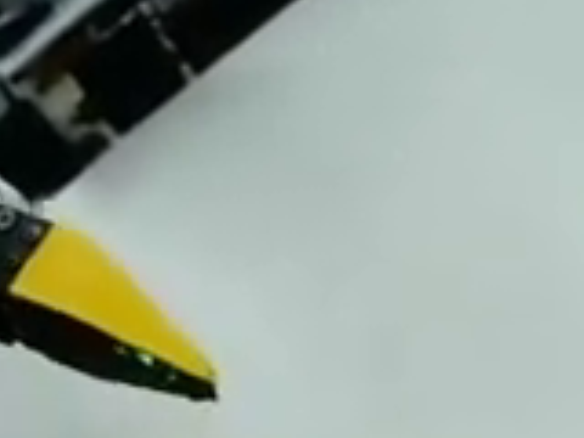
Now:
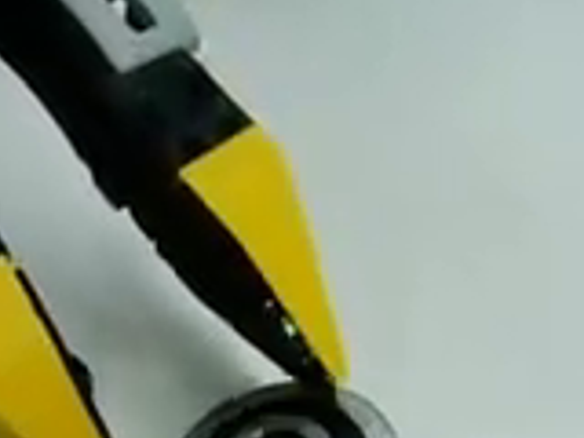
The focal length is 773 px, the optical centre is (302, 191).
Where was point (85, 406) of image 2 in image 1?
moved
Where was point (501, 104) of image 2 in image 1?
[459, 177]
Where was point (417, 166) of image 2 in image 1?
[401, 267]
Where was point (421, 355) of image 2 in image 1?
out of view
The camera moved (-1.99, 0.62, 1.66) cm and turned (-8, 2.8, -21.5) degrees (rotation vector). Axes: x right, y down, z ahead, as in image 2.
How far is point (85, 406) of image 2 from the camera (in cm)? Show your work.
Same point in image 1: it moved, so can't triangulate
Estimated depth ≈ 11.1 cm
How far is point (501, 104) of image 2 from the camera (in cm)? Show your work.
Same point in image 1: (459, 177)
Lens distortion: too large to triangulate
Estimated depth ≈ 25.8 cm
